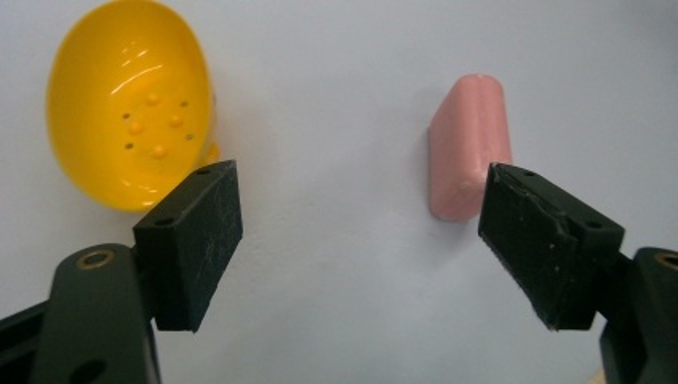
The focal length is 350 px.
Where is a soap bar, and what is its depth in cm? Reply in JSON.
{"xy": [469, 144], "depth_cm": 18.4}
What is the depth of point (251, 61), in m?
0.253
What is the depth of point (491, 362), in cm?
18.7
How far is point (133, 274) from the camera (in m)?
0.065
